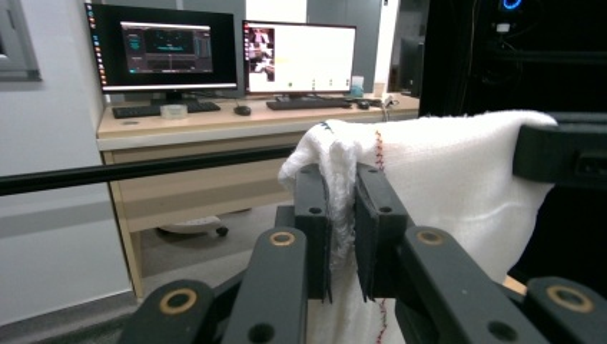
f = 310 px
### Could you estimate how far the cloth at pixel (437, 187) is from the camera in centimetres?
12.3 cm.

### Which is nearer in depth, the spot at (434, 96) or the spot at (314, 70)?
The spot at (434, 96).

### Which of the spot at (332, 182) or the spot at (458, 197) is the shorter distance from the camera?
The spot at (332, 182).

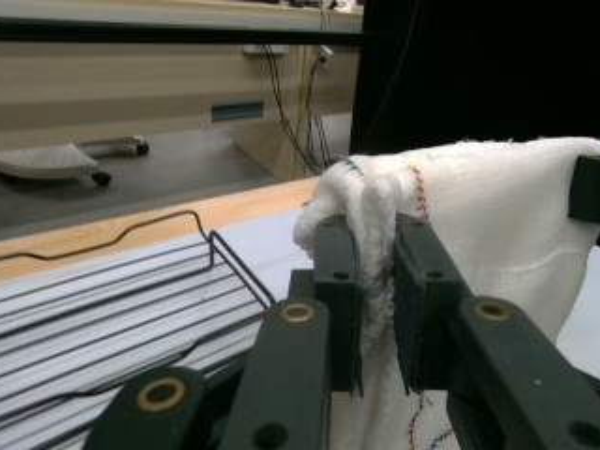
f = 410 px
### Could you estimate how far the spot at (379, 27) is from the camera in centimetres?
134.4 cm.

### Which is nearer in depth, the spot at (10, 139) or the bunched cloth at pixel (492, 216)?
The bunched cloth at pixel (492, 216).

### Which of the spot at (90, 81) or the spot at (443, 295) is the shorter distance from the camera?
The spot at (443, 295).

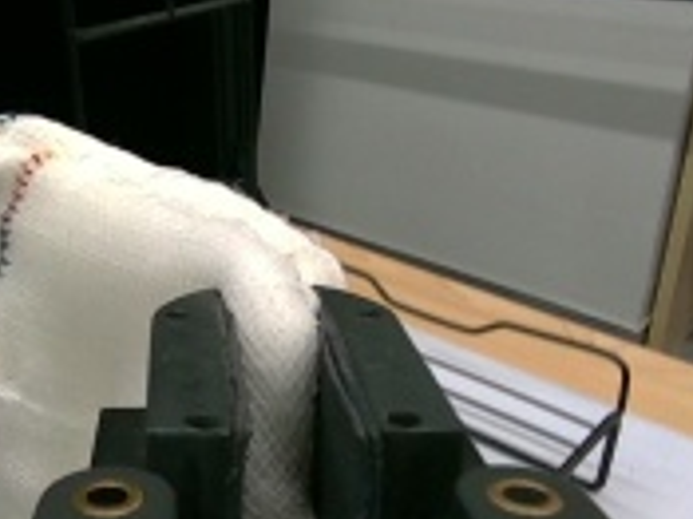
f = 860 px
### Could you estimate how far the cloth at pixel (89, 287) is from the camera in centimetres?
14.5 cm.

### Which is nearer in depth, the spot at (449, 263) or the spot at (207, 461)?
The spot at (207, 461).

### Which of the spot at (318, 21) or the spot at (508, 453) is the shorter distance from the camera?
The spot at (508, 453).

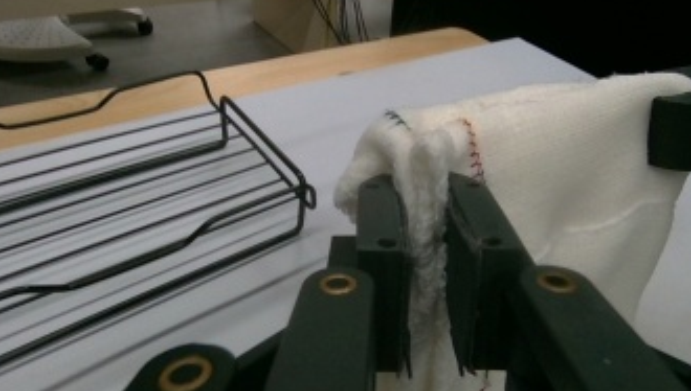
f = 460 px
### Could you estimate how far the rack at pixel (118, 218) is from the camera in centimetres?
28.8 cm.

### Which is nearer in depth, the spot at (290, 226) or the cloth at pixel (558, 168)?
The cloth at pixel (558, 168).

### Which of the spot at (413, 141) or the spot at (664, 182) is the shorter distance from the camera?
The spot at (413, 141).

